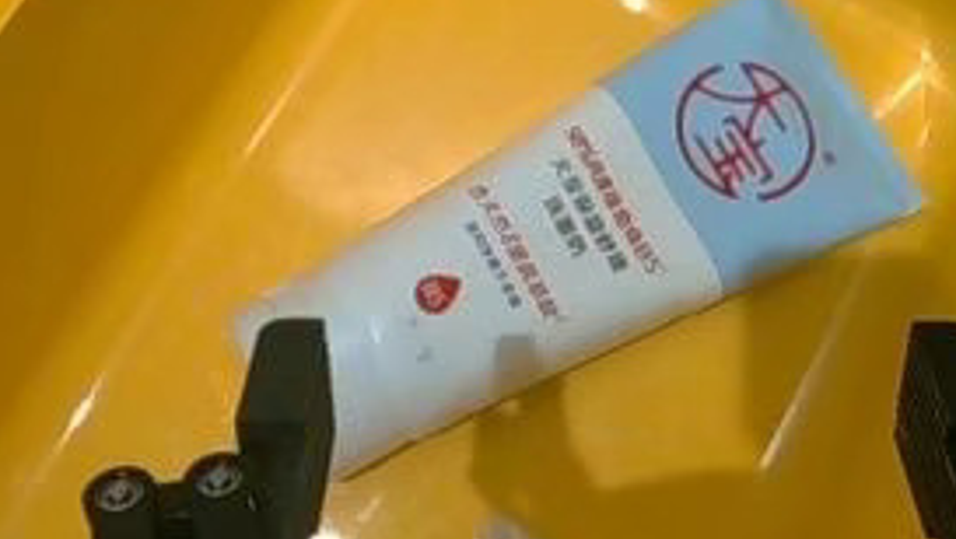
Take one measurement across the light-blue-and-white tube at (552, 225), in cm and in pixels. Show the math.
Real span ~ 5.6 cm
Opposite edges: (505, 150), (624, 340)
Apparent span = sqrt((624 - 505)**2 + (340 - 150)**2) = 224 px
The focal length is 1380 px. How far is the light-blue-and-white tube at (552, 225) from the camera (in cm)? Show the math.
Distance = focal length * real span / apparent span = 1380 * 5.6 / 224 = 34.5 cm
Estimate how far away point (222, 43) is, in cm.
36.3
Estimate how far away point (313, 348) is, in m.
0.16
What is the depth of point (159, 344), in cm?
36.0
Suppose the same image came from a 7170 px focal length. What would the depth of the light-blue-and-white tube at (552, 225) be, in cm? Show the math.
Distance = focal length * real span / apparent span = 7170 * 5.6 / 224 = 179.2 cm
